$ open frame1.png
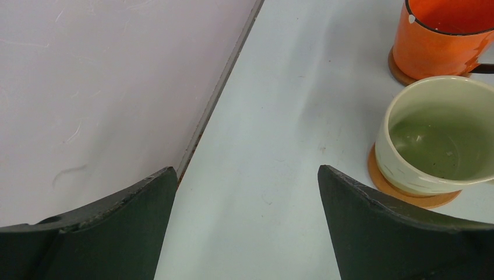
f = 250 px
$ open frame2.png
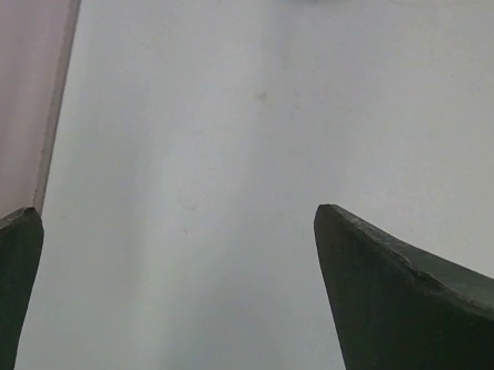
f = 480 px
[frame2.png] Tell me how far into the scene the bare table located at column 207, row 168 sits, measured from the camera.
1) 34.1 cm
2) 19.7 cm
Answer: 1
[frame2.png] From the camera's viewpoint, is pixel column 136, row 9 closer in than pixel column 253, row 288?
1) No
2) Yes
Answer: 1
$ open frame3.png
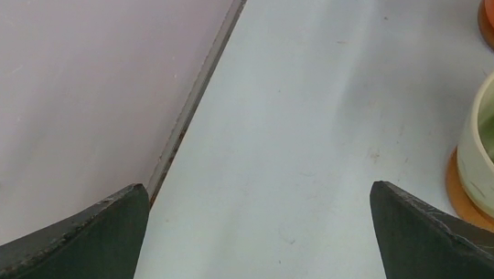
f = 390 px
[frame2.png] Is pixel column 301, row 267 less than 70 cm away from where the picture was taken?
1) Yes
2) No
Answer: 1
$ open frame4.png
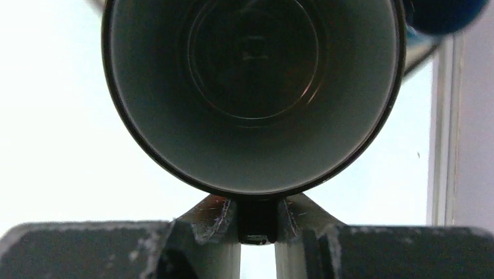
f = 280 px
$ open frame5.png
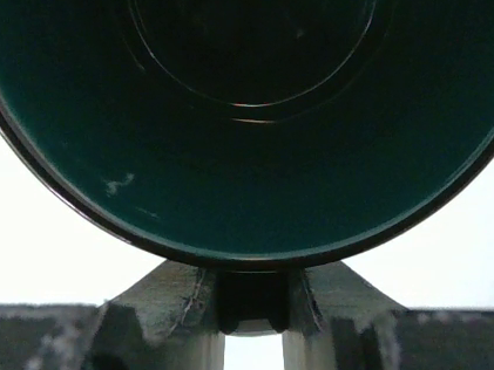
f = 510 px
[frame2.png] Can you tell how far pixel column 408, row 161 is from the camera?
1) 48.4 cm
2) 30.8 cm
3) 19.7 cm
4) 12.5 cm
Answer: 2
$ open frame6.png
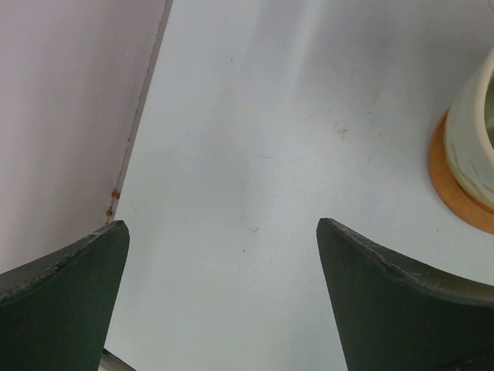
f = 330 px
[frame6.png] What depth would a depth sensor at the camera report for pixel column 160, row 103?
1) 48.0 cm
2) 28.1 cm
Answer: 2
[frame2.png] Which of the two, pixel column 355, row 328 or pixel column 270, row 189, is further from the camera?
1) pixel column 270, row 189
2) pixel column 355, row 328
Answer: 1
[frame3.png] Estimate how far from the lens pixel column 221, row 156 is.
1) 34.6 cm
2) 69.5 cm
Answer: 1
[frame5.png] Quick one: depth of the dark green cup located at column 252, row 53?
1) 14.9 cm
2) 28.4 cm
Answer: 1
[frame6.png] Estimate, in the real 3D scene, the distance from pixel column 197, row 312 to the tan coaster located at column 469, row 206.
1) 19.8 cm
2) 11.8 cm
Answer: 1
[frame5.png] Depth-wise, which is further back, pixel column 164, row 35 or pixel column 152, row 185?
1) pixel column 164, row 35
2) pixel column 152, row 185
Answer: 1
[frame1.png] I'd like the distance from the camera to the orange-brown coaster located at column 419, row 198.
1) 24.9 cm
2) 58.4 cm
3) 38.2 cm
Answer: 1
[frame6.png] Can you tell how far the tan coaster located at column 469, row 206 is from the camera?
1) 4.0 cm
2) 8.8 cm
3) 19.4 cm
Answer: 3
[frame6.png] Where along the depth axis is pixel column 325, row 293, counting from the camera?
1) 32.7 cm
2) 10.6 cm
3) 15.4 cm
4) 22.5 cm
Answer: 4
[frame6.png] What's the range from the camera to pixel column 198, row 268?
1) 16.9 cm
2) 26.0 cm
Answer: 2
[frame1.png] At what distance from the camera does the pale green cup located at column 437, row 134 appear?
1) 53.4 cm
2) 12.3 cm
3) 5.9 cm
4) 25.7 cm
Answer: 4
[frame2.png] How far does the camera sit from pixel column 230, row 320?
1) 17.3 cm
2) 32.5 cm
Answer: 2
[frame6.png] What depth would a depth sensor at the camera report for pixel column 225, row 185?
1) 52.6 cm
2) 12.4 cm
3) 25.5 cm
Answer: 3
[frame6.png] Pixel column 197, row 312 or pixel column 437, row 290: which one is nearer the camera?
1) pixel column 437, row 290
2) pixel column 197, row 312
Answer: 1
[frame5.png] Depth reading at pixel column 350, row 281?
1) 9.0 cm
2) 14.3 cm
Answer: 1
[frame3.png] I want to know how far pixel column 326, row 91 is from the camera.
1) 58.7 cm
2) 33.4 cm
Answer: 2
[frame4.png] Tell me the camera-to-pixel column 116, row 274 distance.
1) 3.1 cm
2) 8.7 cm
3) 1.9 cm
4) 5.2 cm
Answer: 1
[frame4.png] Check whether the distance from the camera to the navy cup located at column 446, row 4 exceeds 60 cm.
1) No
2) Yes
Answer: 1
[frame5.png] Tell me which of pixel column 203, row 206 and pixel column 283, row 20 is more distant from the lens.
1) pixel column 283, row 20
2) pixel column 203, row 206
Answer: 1
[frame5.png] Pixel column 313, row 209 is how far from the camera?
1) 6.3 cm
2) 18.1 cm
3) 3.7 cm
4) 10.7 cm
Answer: 4
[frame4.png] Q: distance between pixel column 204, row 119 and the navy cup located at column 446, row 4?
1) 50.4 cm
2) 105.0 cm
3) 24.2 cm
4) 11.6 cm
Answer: 3
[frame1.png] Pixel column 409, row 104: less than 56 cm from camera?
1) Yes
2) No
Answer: 1
